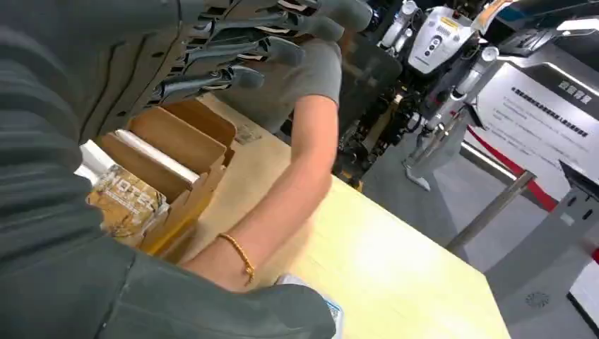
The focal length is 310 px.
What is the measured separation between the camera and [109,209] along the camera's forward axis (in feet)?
0.761

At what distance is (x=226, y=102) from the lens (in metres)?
0.682

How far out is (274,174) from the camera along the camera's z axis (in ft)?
1.799
